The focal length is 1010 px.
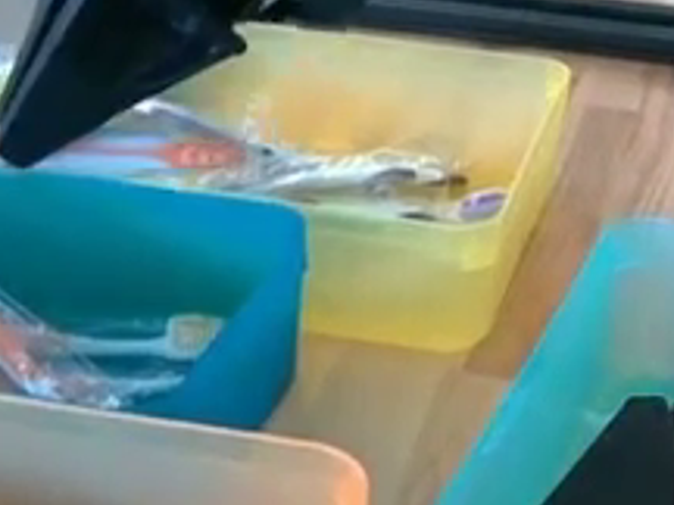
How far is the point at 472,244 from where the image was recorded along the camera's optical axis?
407 millimetres

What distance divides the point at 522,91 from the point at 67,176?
0.244 meters

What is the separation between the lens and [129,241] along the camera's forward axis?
0.445 metres

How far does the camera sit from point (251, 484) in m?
0.308

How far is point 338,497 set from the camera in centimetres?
29.4

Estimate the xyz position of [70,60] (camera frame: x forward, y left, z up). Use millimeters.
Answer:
(346, 80, 60)

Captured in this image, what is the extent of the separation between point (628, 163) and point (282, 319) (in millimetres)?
273

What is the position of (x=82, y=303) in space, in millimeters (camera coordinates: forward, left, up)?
(467, 104, -23)

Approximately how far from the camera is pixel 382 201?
51.0 centimetres

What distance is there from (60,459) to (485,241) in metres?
0.174

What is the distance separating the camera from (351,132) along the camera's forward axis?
609 millimetres

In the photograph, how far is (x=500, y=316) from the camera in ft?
1.514

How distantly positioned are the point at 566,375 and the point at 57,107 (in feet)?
0.636

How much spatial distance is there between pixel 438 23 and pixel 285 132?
211 millimetres

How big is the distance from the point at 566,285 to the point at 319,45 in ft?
0.693

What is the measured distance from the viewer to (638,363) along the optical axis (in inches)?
16.55

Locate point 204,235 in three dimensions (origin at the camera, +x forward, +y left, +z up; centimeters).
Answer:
(43.1, 5.0, 0.6)

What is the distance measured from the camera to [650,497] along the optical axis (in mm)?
77
